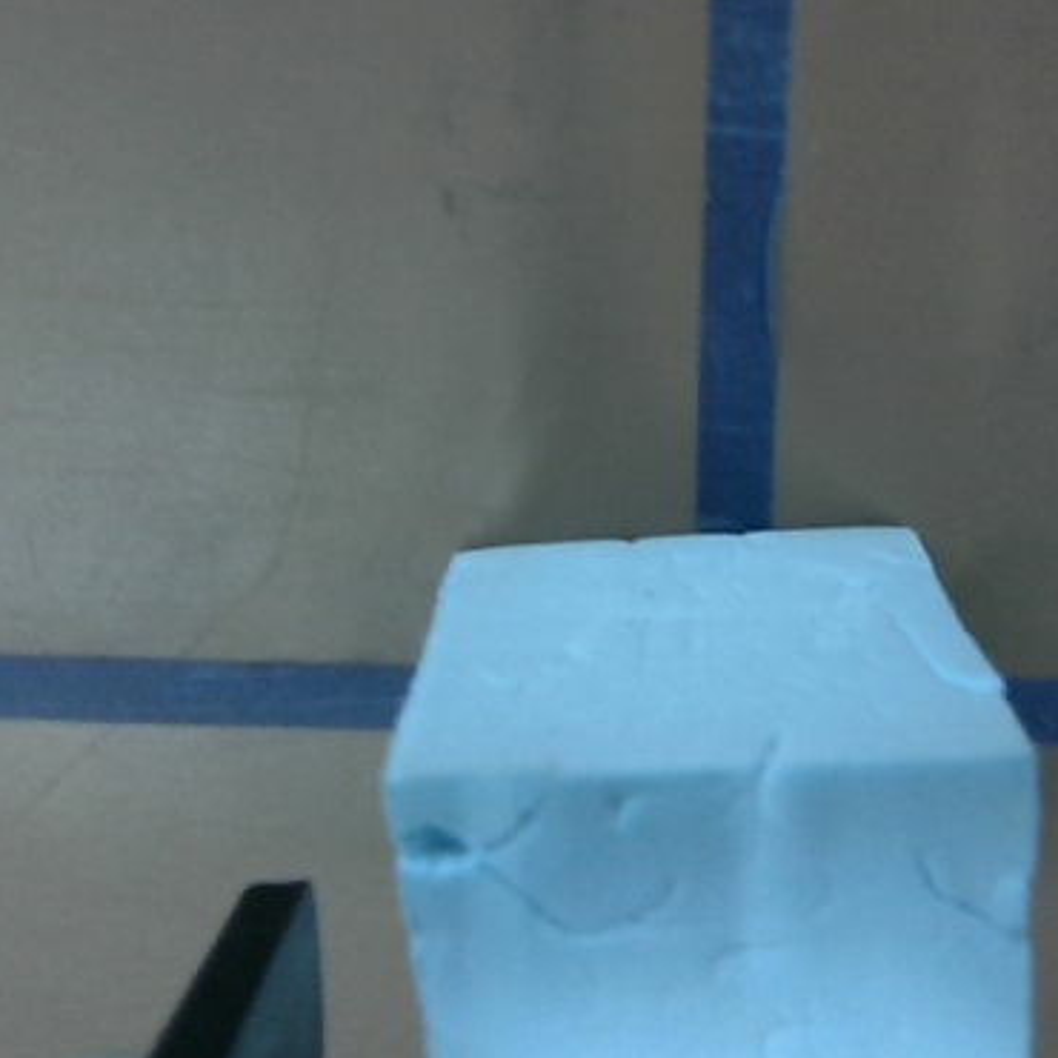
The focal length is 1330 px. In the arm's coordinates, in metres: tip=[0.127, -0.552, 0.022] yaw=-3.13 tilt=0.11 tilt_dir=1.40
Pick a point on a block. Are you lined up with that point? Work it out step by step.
Block: at (710, 813)
Going straight down, the gripper lands at: (712, 904)
Offset right in the picture ≈ -0.002 m
Offset up in the picture ≈ 0.030 m
Picture right, in the arm's axes = (cos(yaw), sin(yaw)) = (cos(-3.13), sin(-3.13)) = (-1.000, -0.012)
Picture up, in the arm's axes = (-sin(yaw), cos(yaw)) = (0.012, -1.000)
Move = offset right × picture right + offset up × picture up = -0.002 × (-1.000, -0.012) + 0.030 × (0.012, -1.000) = (0.002, -0.030) m
Goal = tip + move = (0.127, -0.552) + (0.002, -0.030) = (0.129, -0.582) m
Distance to move = √(0.002² + (-0.030)²) = 0.030 m
Lined up (within 0.02 m)? 0.030 ≥ 0.02, so no
